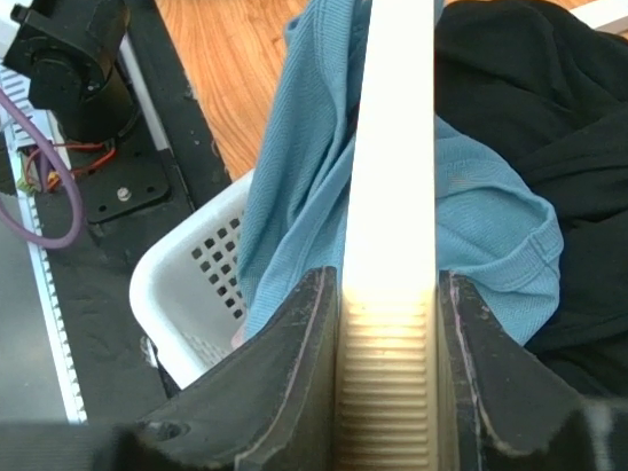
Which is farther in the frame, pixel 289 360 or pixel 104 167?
pixel 104 167

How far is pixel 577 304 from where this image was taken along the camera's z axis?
37.5cm

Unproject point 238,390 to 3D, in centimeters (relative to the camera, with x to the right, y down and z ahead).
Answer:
(-0.8, 1.8, 8.8)

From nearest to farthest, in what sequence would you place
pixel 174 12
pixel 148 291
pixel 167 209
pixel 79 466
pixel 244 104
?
1. pixel 79 466
2. pixel 148 291
3. pixel 167 209
4. pixel 244 104
5. pixel 174 12

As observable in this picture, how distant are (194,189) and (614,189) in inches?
13.83

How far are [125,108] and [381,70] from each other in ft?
1.641

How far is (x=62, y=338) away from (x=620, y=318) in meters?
0.393

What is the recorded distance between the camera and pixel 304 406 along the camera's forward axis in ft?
0.296

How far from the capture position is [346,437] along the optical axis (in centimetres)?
12.0

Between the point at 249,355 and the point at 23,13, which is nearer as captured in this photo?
the point at 249,355

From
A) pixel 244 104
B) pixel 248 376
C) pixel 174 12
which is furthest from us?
pixel 174 12

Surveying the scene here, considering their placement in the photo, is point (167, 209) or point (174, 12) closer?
point (167, 209)

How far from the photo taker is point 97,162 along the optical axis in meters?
0.629

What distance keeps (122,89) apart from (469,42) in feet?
0.970

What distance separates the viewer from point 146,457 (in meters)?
0.043

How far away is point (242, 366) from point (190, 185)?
0.543 metres

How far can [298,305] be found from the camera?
0.121 meters

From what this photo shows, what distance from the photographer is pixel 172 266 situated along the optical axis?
1.561 feet

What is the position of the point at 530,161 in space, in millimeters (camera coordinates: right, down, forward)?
(124, -43, 413)

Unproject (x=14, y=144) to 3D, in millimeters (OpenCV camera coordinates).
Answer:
(-257, -79, 661)

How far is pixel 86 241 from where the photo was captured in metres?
0.603

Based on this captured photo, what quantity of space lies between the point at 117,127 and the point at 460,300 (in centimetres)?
54.7

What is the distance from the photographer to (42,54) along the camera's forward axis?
529mm
